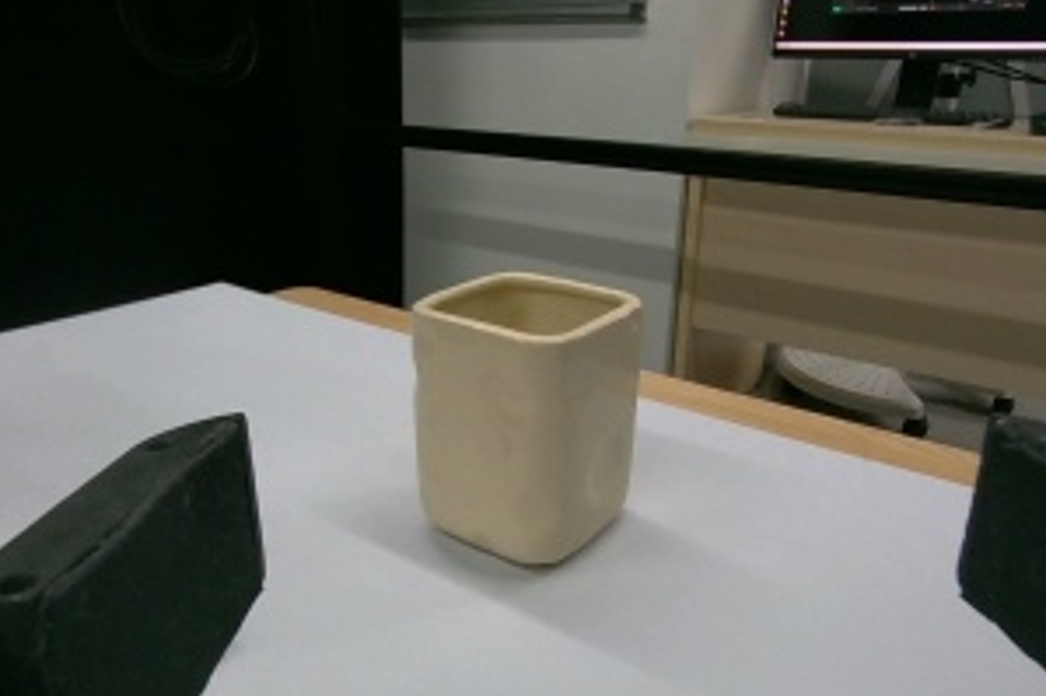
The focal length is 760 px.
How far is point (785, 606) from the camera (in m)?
0.306
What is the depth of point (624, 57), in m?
1.477
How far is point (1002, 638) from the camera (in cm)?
28.9
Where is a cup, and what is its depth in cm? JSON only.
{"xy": [526, 410], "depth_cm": 28.9}
